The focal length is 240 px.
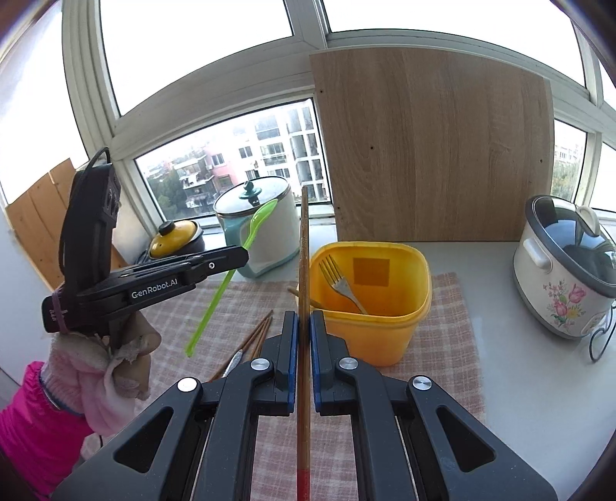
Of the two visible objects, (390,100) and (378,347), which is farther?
(390,100)

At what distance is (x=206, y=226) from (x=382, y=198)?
0.535 metres

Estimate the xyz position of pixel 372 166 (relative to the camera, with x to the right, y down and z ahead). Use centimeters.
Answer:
(13.3, -17.2, 42.0)

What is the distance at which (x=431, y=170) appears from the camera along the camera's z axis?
1.279 feet

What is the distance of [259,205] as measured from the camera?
41.2cm

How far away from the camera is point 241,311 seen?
428mm

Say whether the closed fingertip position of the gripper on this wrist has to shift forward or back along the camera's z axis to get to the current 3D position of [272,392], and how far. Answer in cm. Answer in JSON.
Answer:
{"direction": "back", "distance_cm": 5.9}

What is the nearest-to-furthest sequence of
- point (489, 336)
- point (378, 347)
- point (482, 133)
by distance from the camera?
point (378, 347), point (489, 336), point (482, 133)

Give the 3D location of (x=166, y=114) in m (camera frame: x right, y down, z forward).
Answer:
(-0.355, -0.366, 0.456)

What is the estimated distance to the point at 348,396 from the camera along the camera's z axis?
6.7 cm

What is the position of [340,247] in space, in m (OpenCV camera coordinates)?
(0.047, -0.011, 0.303)

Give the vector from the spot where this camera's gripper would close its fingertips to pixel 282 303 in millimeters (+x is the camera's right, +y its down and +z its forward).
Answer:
(-39, 49, 297)

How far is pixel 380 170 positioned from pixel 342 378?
1.395 ft

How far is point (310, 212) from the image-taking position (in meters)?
0.621

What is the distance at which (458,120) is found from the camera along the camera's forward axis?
1.046 ft

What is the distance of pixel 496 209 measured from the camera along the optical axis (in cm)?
38.2

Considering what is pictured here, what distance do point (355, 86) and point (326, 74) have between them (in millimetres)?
58

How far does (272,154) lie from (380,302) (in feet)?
1.477

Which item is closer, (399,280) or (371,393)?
(371,393)

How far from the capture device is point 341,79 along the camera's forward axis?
0.340m

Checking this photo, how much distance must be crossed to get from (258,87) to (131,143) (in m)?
0.443

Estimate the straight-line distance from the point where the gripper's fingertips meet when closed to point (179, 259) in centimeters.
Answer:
13.9

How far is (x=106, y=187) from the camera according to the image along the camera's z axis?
0.114 m

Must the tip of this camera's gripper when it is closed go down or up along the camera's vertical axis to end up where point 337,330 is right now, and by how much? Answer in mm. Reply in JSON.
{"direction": "down", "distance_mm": 41}

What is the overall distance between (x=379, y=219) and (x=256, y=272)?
10.88 inches

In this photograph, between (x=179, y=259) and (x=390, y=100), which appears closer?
(x=179, y=259)

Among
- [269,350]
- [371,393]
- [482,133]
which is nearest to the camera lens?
[371,393]
